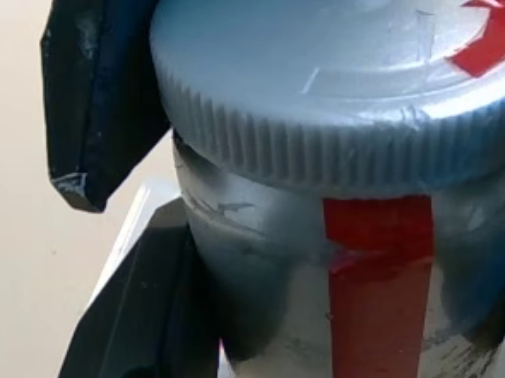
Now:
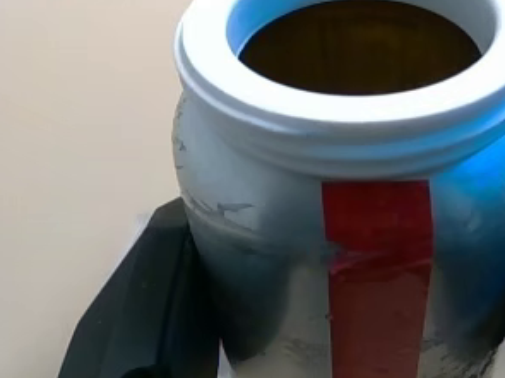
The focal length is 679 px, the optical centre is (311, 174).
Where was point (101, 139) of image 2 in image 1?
hidden
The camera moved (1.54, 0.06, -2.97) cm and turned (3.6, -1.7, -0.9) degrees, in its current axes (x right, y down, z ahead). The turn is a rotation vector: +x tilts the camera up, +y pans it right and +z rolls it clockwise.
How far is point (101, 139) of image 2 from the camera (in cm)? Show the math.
In image 1: hidden, so can't triangulate
Estimated depth ≈ 45.3 cm
